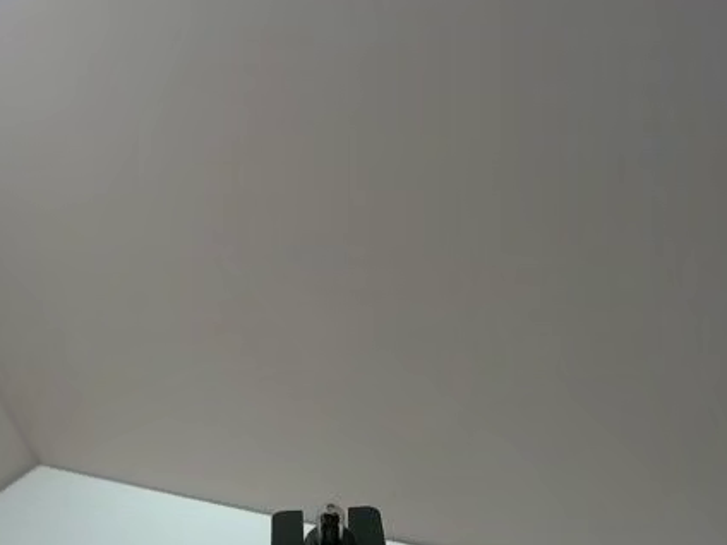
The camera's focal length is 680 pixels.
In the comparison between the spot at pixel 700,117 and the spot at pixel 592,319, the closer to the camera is the spot at pixel 700,117.
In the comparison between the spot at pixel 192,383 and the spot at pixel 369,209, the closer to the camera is the spot at pixel 369,209.
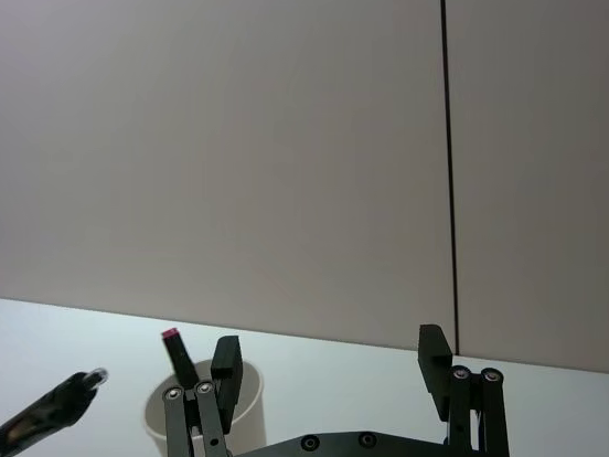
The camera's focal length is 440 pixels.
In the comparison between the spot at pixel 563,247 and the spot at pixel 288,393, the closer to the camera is the spot at pixel 563,247.
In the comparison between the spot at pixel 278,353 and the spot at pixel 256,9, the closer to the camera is the spot at pixel 256,9.
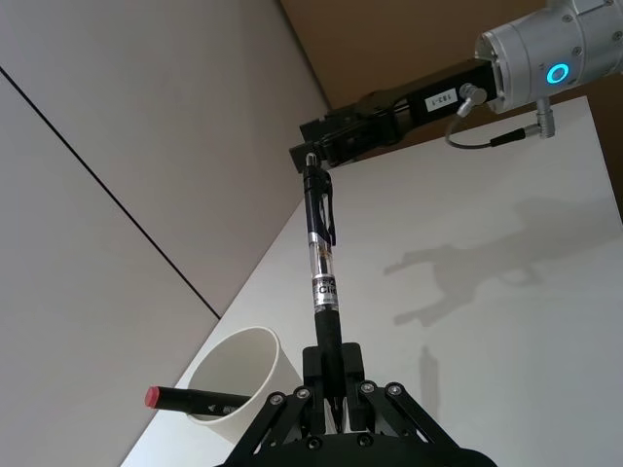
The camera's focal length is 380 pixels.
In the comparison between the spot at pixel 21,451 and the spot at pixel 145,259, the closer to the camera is the spot at pixel 21,451.
